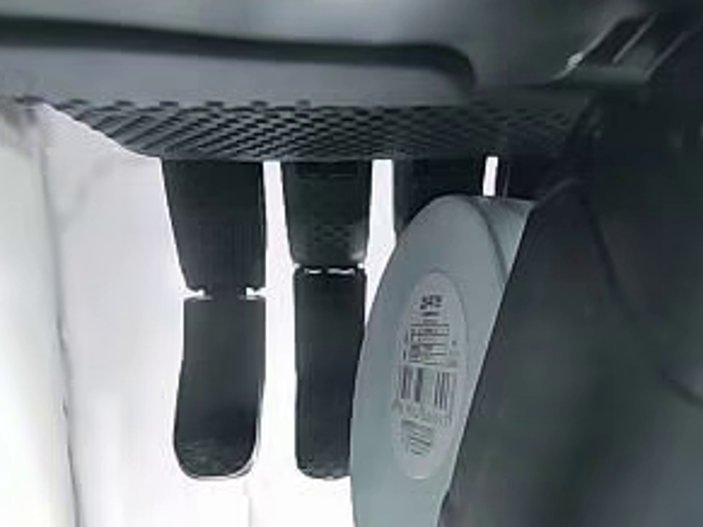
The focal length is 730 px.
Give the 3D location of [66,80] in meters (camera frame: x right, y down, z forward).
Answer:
(-0.026, -0.017, 0.070)

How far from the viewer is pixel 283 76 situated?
0.07 meters

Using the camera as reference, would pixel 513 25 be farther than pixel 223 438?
No

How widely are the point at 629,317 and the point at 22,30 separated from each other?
0.06 meters

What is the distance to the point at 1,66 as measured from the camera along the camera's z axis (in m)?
0.07

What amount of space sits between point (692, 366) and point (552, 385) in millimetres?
13

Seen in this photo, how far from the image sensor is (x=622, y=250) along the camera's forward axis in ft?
0.20

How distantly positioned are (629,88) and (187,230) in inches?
4.06

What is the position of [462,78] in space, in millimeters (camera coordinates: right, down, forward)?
(10, -16, 65)

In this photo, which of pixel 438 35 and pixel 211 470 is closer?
pixel 438 35

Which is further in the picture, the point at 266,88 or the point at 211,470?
the point at 211,470

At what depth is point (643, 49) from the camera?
61 millimetres

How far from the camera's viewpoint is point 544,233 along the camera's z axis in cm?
7.0

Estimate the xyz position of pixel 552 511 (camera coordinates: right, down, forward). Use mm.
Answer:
(20, 25, 70)

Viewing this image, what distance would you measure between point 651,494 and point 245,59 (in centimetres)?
5.4

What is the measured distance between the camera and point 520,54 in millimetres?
61

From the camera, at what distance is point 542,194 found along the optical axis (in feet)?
0.24

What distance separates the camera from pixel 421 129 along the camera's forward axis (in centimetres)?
9.8

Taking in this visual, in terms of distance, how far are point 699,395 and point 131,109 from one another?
0.211 ft

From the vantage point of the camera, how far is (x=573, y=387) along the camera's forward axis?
0.07m
